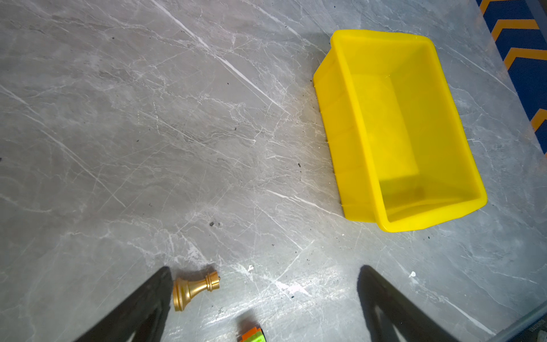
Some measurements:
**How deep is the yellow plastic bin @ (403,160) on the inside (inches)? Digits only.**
2.9

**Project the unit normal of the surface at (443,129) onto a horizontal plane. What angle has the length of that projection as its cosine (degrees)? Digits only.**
1

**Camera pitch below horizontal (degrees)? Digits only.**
70

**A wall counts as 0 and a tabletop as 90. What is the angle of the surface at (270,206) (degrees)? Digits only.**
90

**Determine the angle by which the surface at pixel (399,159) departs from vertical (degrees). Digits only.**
88

